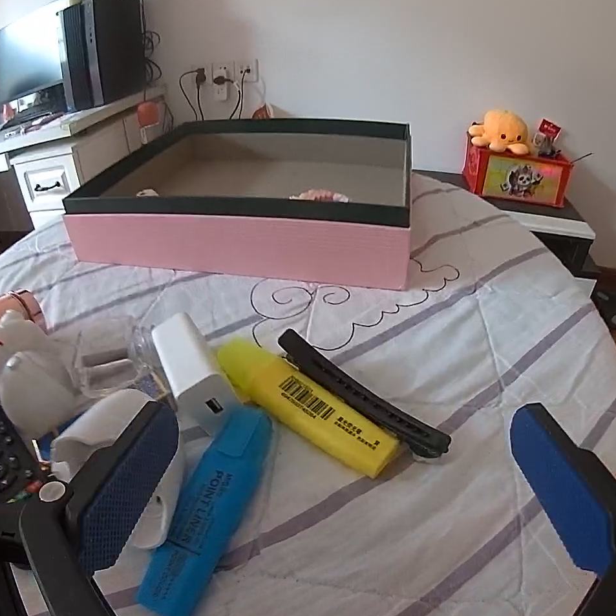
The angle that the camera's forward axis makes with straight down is 51°.
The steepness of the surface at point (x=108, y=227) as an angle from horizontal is 88°.
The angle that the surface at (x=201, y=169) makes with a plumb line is 87°.
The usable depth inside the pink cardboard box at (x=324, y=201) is 0.051m.
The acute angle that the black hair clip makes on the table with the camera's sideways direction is 44°.
